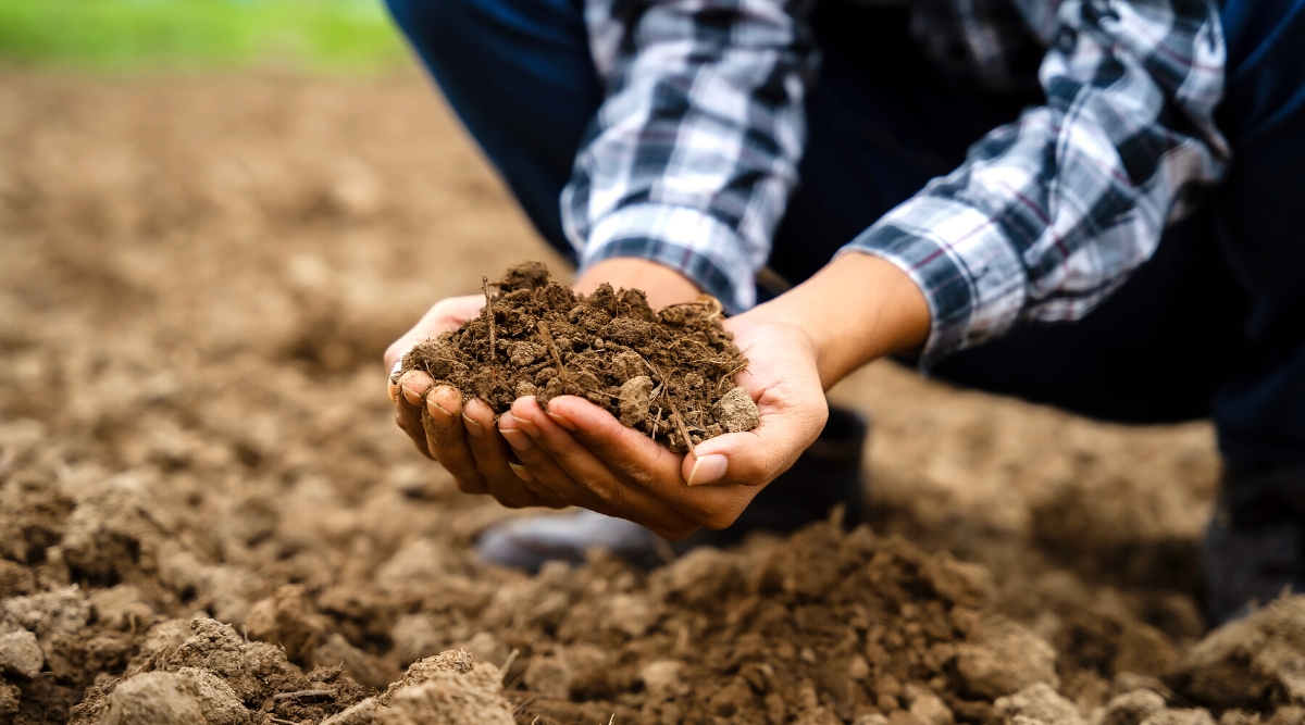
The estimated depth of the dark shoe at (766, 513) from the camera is seventy centimetres.
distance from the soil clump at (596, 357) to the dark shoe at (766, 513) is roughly twenty-six centimetres
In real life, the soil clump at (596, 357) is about fourteen centimetres long.
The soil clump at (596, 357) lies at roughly forty-seven centimetres from the camera.
